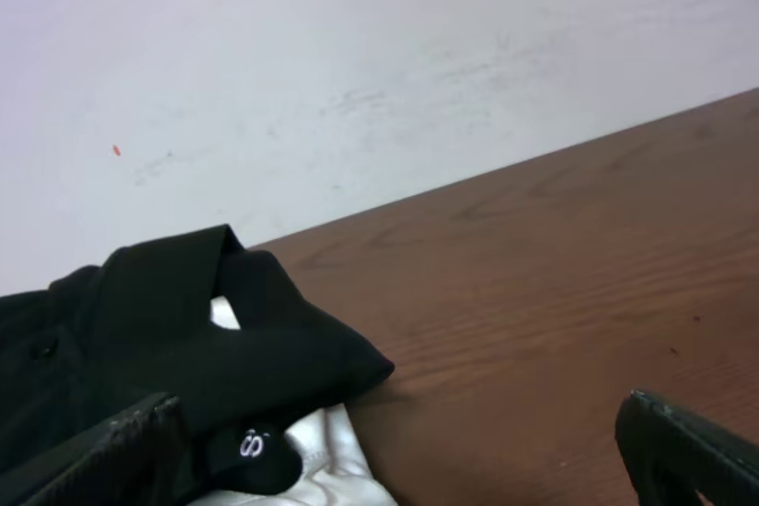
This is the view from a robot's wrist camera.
Taken left-right from the claw, the black fabric near (x=70, y=349) is located sixteen centimetres to the left.
Along the tool axis, the black fabric near (x=70, y=349) sits beyond the tool tip by ten centimetres.
